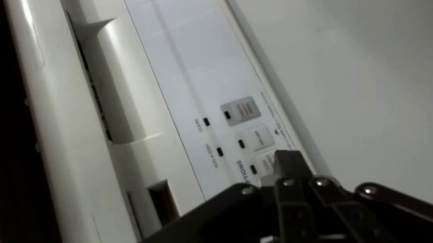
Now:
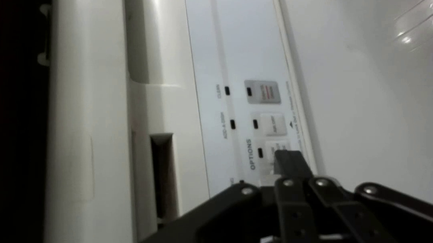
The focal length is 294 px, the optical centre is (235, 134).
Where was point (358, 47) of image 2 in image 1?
[329, 26]
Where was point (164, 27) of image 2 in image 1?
[133, 84]
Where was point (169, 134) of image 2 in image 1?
[164, 181]
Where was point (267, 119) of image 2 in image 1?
[251, 135]
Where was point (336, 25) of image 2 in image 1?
[300, 13]
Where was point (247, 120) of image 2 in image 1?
[233, 143]
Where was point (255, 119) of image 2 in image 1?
[239, 139]
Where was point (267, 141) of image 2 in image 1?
[257, 156]
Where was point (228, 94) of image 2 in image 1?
[208, 125]
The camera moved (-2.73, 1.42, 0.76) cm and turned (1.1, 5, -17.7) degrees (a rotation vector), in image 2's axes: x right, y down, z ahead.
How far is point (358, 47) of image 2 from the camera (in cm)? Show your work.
Same point in image 1: (329, 26)
Lens distortion: small
Without the rotation = (329, 26) rotated by (-1.1, -5, 17.7) degrees = (328, 64)
Parallax in x = 328 - 358 = -30 px
Pixels from centre = 328 - 235 = 93 px
Depth = (focal length * move right - pixels from centre * move ahead) / parallax = (294 * (-2.73) - 93 * 0.76) / (-30) = (-802.62 - 70.68) / (-30) = -873.3 / (-30) = 29.1 cm
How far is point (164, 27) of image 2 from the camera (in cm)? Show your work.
Same point in image 1: (133, 84)
Lens distortion: small
Without the rotation = (133, 84) rotated by (-1.1, -5, 17.7) degrees = (124, 55)
Parallax in x = 124 - 164 = -40 px
Pixels from centre = 124 - 235 = -111 px
Depth = (focal length * move right - pixels from centre * move ahead) / parallax = (294 * (-2.73) - (-111) * 0.76) / (-40) = (-802.62 - (-84.36)) / (-40) = -718.26 / (-40) = 18.0 cm
